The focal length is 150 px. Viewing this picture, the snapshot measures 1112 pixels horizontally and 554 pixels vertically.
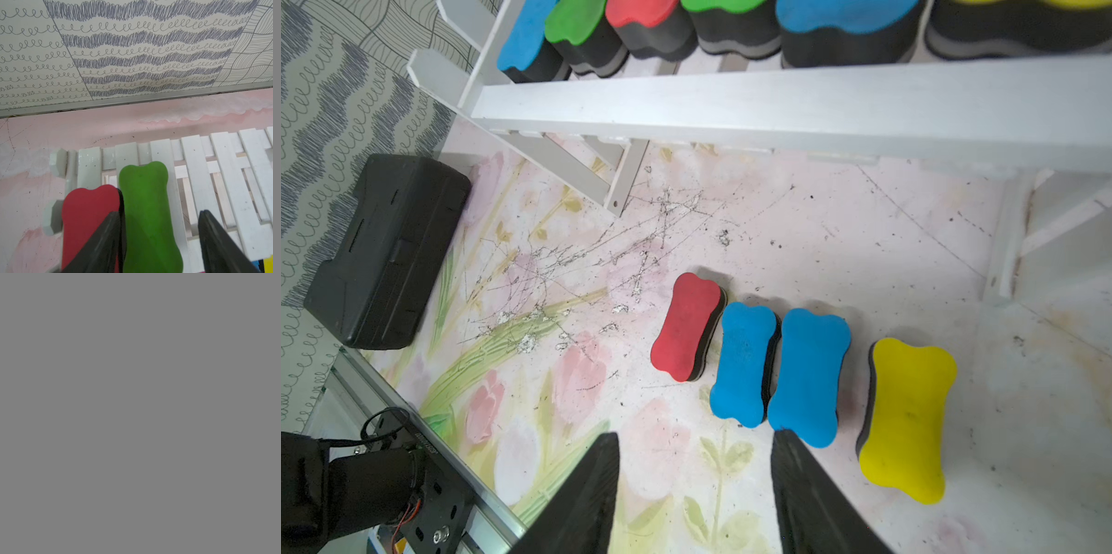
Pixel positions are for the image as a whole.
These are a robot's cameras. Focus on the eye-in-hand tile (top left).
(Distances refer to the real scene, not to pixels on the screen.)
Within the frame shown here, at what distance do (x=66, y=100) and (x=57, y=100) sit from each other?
25 mm

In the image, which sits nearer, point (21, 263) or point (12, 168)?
point (21, 263)

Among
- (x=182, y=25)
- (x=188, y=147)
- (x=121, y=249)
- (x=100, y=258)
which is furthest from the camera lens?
(x=182, y=25)

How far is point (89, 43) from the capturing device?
1.145ft

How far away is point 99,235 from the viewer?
0.08 metres

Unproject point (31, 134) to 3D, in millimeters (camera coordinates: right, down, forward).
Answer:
(-282, -5, 471)

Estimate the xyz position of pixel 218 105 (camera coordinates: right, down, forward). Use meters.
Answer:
(0.273, -0.096, 0.472)

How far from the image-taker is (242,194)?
0.12 m

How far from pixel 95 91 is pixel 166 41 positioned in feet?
0.82

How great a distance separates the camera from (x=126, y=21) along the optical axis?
0.31m

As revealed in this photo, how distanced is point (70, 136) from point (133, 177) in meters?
0.39

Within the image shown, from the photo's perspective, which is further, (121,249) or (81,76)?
(81,76)

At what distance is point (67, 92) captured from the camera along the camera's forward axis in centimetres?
48.3

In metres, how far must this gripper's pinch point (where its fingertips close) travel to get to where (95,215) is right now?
0.04

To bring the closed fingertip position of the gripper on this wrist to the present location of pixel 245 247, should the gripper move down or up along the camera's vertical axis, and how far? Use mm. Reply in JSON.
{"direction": "down", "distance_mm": 32}

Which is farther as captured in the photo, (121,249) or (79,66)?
(79,66)

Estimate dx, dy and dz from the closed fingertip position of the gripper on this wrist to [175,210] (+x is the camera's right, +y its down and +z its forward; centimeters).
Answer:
(1.7, 0.7, 2.5)

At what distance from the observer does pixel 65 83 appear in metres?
0.45

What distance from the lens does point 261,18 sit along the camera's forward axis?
309 millimetres

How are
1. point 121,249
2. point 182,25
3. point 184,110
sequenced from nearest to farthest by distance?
point 121,249 < point 182,25 < point 184,110

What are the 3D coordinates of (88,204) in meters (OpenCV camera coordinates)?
(-0.031, 0.042, 0.110)

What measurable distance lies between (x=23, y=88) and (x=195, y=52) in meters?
0.47

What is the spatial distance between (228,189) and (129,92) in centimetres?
43.2

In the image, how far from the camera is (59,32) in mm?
326

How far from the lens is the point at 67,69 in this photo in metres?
0.41

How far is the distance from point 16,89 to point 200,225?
21.02 inches

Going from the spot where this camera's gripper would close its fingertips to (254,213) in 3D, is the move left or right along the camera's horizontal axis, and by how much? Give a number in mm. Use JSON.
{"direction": "right", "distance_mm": 84}
